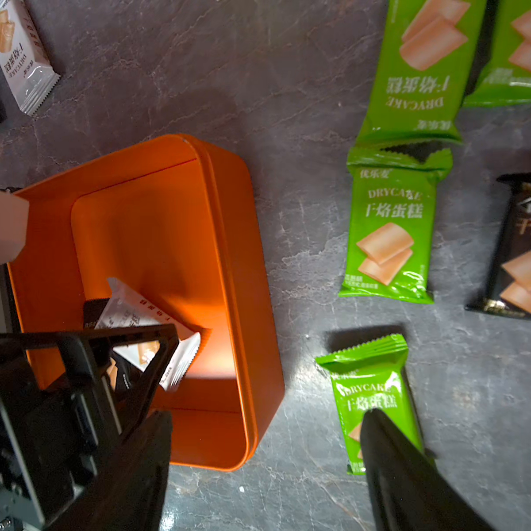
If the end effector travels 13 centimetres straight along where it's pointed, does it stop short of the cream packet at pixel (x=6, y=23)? yes
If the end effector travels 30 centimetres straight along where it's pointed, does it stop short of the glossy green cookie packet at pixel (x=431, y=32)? no
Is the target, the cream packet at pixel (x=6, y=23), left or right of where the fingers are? left
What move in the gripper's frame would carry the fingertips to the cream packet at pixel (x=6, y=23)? left by 22.8 centimetres, up by 14.5 centimetres, forward by 25.6 centimetres
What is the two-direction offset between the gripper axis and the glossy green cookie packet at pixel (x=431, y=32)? right by 8.3 centimetres, up by 11.6 centimetres
